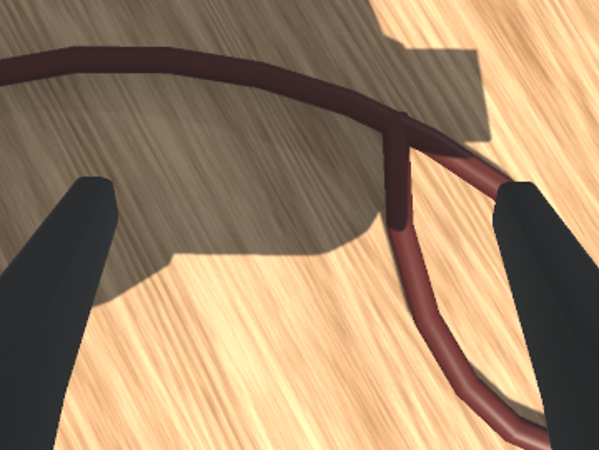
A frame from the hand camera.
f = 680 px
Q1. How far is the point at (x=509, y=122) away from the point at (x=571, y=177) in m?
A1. 0.017 metres

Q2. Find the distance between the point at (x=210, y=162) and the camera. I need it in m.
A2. 0.140 metres

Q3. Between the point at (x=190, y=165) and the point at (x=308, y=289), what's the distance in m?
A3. 0.035 metres

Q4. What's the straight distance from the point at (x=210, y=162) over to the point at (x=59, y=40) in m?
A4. 0.041 metres

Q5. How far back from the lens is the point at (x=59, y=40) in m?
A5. 0.141 metres

